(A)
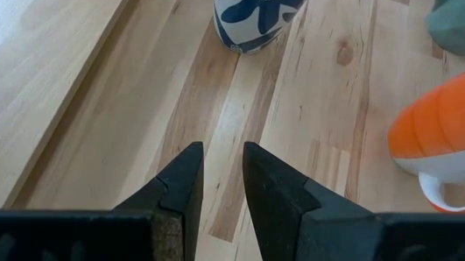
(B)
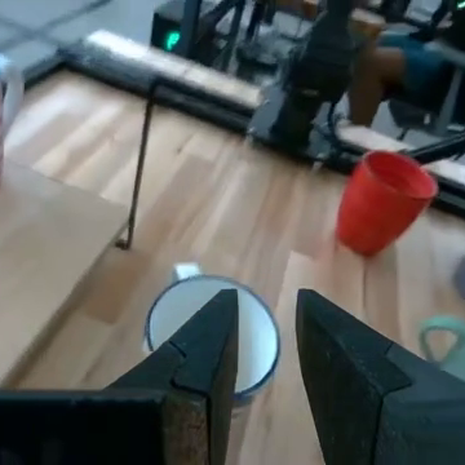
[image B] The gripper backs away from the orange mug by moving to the left.
